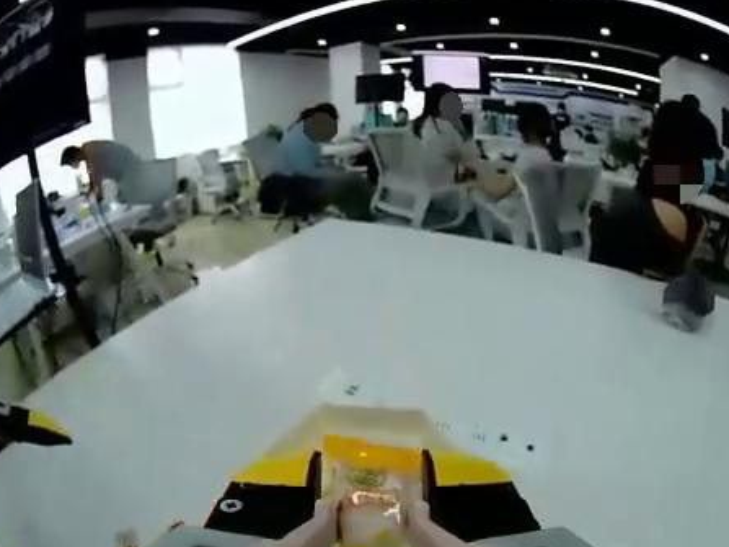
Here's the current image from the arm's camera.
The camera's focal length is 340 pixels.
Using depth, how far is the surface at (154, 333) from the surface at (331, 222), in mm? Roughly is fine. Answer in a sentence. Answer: distance from the surface at (154, 333) to the surface at (331, 222) is roughly 653 millimeters
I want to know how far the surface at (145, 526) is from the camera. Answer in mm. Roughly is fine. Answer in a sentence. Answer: In camera coordinates, the surface at (145, 526) has a depth of 231 millimeters.
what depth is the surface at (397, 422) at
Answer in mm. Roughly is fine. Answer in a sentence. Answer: By my estimate, the surface at (397, 422) is 347 millimeters from the camera.
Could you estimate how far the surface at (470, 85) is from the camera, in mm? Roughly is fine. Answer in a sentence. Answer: From the viewpoint of this photo, the surface at (470, 85) is 2300 millimeters away.
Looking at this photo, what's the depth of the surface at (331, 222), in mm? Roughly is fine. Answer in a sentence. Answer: Seen from the camera, the surface at (331, 222) lies at a depth of 1076 millimeters.
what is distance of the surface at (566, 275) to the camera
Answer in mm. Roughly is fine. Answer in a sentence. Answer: The range from the camera to the surface at (566, 275) is 671 millimeters.
